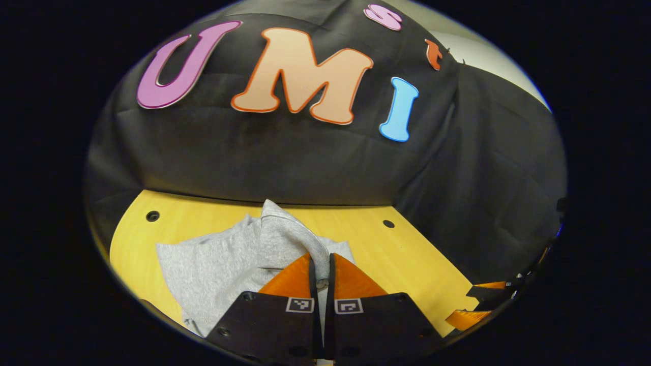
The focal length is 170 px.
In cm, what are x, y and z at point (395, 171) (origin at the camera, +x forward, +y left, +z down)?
(59.9, -27.9, -6.7)

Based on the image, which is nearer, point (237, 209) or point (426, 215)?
point (237, 209)

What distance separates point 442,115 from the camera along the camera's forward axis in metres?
0.539

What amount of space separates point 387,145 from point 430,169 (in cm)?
35.2

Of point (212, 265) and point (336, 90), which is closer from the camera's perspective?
point (212, 265)

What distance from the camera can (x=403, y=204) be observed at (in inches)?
29.51

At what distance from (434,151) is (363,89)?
49.6cm

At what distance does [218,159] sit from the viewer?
1.171ft

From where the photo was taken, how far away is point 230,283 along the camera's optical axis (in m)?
0.220

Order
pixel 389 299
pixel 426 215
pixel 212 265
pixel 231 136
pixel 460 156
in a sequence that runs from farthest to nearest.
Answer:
pixel 426 215, pixel 460 156, pixel 231 136, pixel 212 265, pixel 389 299

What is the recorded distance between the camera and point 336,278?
9.5 cm

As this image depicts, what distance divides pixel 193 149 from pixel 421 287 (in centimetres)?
76.5

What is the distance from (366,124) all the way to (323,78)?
20.2 cm

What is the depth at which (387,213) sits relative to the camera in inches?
25.79

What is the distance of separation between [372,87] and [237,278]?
2.098 feet

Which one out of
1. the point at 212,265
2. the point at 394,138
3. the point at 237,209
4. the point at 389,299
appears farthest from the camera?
the point at 394,138

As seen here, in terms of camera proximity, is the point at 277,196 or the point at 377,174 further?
the point at 377,174

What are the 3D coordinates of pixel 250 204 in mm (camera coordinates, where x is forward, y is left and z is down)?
(472, 236, 65)

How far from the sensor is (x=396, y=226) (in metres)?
0.582

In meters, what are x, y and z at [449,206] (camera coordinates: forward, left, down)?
(0.672, -0.653, 0.118)

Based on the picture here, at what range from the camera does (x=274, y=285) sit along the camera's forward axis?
0.081 meters

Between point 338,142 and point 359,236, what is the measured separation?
33.0 centimetres

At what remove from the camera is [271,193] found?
0.466 metres
